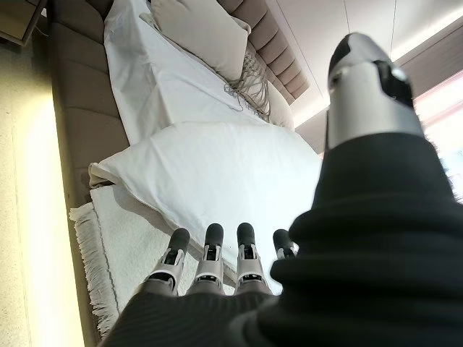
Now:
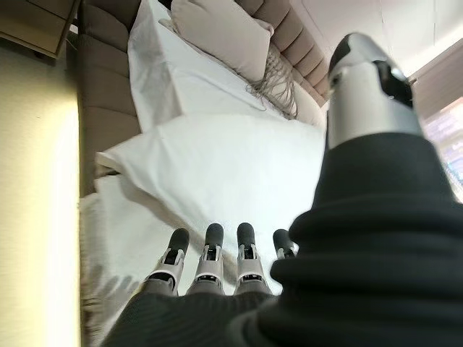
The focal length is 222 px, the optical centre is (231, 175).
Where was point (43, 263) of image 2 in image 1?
[29, 270]
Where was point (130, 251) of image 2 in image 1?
[130, 259]
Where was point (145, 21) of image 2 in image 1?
[124, 13]
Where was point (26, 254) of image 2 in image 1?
[10, 262]
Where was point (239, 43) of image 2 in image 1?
[218, 42]
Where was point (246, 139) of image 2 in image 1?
[233, 150]
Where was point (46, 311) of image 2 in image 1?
[37, 317]
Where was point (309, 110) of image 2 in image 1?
[280, 108]
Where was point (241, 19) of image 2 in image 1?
[221, 18]
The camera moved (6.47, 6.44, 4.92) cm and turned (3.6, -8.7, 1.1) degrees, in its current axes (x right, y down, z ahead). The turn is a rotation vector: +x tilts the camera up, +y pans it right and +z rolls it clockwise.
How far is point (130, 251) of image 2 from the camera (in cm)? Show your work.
In image 1: (130, 259)
Lens distortion: small
Without the rotation = (130, 259) rotated by (-3.6, 8.7, -1.1) degrees = (168, 272)
Disparity in x = 168 − 130 = 38 px
Pixels from centre = 168 − 231 = -63 px
Depth = (focal length × move right − pixels from centre × move ahead) ÷ disparity = (222 × 6.47 − (-63) × 4.92) ÷ 38 = (1436.34 − (-309.96)) ÷ 38 = 1746.3 ÷ 38 = 46.0 cm
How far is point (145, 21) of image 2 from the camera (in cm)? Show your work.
In image 1: (124, 13)
Lens distortion: small
Without the rotation = (124, 13) rotated by (-3.6, 8.7, -1.1) degrees = (164, 43)
Disparity in y = 43 − 21 = 22 px
Pixels from centre = 43 − 175 = -132 px
Depth = (focal length × move down − pixels from centre × move ahead) ÷ disparity = (222 × 6.44 − (-132) × 4.92) ÷ 22 = (1429.68 − (-649.44)) ÷ 22 = 2079.12 ÷ 22 = 94.5 cm
